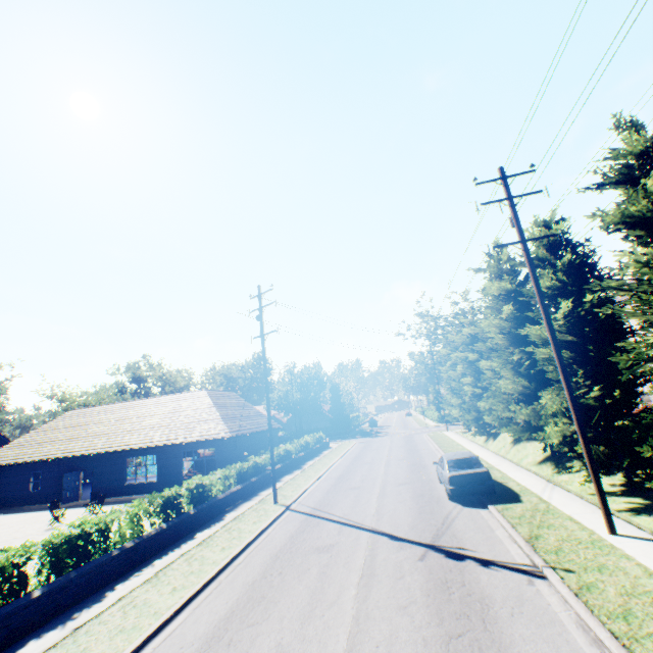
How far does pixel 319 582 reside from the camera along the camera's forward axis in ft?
28.2

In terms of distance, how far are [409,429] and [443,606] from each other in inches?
1901

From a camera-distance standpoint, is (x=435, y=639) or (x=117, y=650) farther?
(x=117, y=650)

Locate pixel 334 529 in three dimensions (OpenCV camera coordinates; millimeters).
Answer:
(289, 7652, 12336)

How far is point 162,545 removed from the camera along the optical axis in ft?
40.7

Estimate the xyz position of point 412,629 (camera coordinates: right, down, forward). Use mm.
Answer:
(1681, 5900, 6367)

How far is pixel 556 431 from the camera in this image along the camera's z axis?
41.2ft

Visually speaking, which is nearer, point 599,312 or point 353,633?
point 353,633

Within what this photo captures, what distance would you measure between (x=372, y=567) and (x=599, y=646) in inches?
197

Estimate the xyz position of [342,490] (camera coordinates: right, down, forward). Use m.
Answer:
(0.88, 9.11, 18.17)

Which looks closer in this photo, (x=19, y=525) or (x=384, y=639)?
(x=384, y=639)

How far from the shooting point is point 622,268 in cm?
831

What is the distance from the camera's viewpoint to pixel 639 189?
26.0 feet

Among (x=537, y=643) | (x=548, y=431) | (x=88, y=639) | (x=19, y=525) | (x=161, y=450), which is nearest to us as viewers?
(x=537, y=643)

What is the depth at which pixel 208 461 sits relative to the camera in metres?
30.1

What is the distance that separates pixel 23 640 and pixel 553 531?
13.8 metres

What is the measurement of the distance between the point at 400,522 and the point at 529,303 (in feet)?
43.7

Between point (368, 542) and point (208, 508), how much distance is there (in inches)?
340

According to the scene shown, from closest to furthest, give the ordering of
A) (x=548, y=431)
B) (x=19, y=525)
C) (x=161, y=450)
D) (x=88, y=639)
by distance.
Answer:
(x=88, y=639), (x=548, y=431), (x=19, y=525), (x=161, y=450)

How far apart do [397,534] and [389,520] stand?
141 centimetres

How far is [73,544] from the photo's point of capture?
32.2 ft

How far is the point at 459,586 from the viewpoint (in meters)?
7.61

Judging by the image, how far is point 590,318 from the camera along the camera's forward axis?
40.8ft
